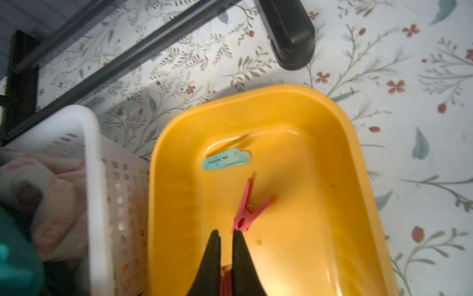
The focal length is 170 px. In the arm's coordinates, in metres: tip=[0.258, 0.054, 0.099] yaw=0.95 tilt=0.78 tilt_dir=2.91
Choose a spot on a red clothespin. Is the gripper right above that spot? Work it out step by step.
Red clothespin: at (247, 210)
Where the gripper would land: (258, 218)
Offset right in the image ≈ -0.012 m
Offset up in the image ≈ 0.006 m
Image right, in the arm's axes = (cos(yaw), sin(yaw)) = (cos(0.95), sin(0.95)) = (0.582, 0.813)
Image up, in the arm's axes = (-sin(yaw), cos(yaw)) = (-0.813, 0.582)
Move = offset right · image right + offset up · image up = -0.012 · (0.582, 0.813) + 0.006 · (-0.813, 0.582) = (-0.012, -0.006) m
Goal = tip + move = (0.258, 0.054) + (-0.012, -0.006) = (0.246, 0.048) m
Distance to move = √((-0.012)² + (-0.006)²) = 0.013 m
Lined up (within 0.02 m)? 0.013 < 0.02, so yes
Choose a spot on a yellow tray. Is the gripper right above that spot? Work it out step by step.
Yellow tray: at (325, 143)
Where the gripper would land: (258, 218)
Offset right in the image ≈ 0.065 m
Offset up in the image ≈ 0.064 m
Image right, in the arm's axes = (cos(yaw), sin(yaw)) = (cos(0.95), sin(0.95)) = (0.582, 0.813)
Image up, in the arm's axes = (-sin(yaw), cos(yaw)) = (-0.813, 0.582)
Move = offset right · image right + offset up · image up = 0.065 · (0.582, 0.813) + 0.064 · (-0.813, 0.582) = (-0.014, 0.090) m
Goal = tip + move = (0.258, 0.054) + (-0.014, 0.090) = (0.244, 0.144) m
Distance to move = √((-0.014)² + 0.090²) = 0.091 m
Lined up (within 0.02 m)? 0.091 ≥ 0.02, so no
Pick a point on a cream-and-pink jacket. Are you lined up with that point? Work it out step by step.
Cream-and-pink jacket: at (59, 185)
Where the gripper would land: (258, 218)
Offset right in the image ≈ -0.167 m
Offset up in the image ≈ 0.029 m
Image right, in the arm's axes = (cos(yaw), sin(yaw)) = (cos(0.95), sin(0.95)) = (0.582, 0.813)
Image up, in the arm's axes = (-sin(yaw), cos(yaw)) = (-0.813, 0.582)
Move = offset right · image right + offset up · image up = -0.167 · (0.582, 0.813) + 0.029 · (-0.813, 0.582) = (-0.121, -0.119) m
Goal = tip + move = (0.258, 0.054) + (-0.121, -0.119) = (0.137, -0.065) m
Distance to move = √((-0.121)² + (-0.119)²) = 0.170 m
Lined up (within 0.02 m)? 0.170 ≥ 0.02, so no
